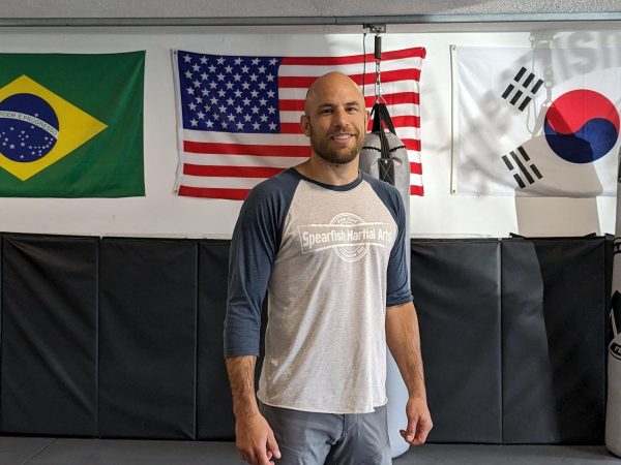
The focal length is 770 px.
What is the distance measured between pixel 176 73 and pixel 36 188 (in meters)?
1.16

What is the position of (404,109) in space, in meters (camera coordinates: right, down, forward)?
(0.59, -0.78, 4.82)

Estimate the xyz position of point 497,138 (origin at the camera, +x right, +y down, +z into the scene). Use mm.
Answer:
(1169, -586, 4797)

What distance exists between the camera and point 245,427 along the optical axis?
1.78 metres

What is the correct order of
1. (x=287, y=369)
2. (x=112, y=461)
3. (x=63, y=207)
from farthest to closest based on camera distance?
1. (x=63, y=207)
2. (x=112, y=461)
3. (x=287, y=369)

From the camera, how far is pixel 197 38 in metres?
4.90

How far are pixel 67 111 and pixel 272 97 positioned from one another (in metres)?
1.32

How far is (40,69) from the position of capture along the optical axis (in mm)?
4910

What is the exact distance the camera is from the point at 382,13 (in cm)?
439

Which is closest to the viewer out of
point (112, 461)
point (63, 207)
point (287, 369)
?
point (287, 369)

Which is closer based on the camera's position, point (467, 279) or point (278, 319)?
point (278, 319)

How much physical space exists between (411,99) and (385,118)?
0.60 m

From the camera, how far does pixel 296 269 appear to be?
1.87 metres

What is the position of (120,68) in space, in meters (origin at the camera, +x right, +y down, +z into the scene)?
(-1.21, -1.04, 4.88)

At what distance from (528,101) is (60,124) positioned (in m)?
2.97

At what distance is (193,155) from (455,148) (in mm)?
1664

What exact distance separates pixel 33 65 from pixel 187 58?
998 mm

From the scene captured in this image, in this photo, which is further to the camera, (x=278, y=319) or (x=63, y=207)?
(x=63, y=207)

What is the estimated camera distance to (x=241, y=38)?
4879mm

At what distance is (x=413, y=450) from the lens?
441cm

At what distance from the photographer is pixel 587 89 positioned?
15.7 ft

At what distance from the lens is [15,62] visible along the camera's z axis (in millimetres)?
4914
